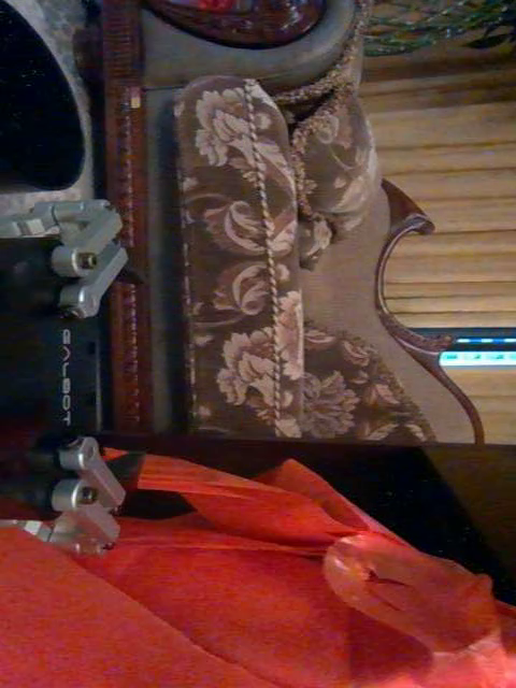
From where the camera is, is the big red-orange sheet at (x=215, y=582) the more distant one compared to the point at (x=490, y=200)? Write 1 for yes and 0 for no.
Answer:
0
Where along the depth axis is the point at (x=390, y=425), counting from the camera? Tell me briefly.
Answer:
Depth: 152 centimeters.
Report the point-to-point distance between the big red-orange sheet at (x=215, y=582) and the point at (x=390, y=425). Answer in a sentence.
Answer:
The distance is about 143 centimeters.
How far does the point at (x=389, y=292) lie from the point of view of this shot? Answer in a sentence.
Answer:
I'd say 233 centimeters.
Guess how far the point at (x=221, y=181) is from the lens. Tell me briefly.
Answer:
87 centimeters, roughly.
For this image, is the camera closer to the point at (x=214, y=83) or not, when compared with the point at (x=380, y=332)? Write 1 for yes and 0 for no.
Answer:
1
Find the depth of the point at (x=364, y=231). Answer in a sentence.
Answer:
The depth is 174 centimeters.
